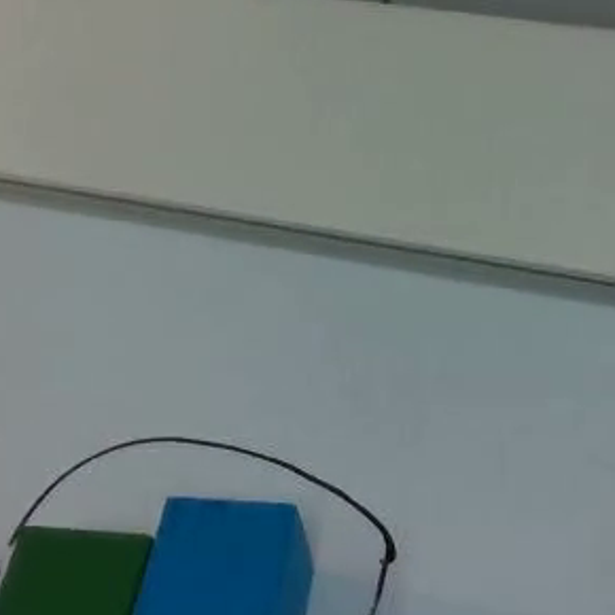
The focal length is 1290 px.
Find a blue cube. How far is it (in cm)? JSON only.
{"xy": [221, 603], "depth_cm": 43.9}
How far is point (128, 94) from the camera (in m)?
0.71
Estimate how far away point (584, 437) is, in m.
0.53
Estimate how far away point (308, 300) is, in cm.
59.2
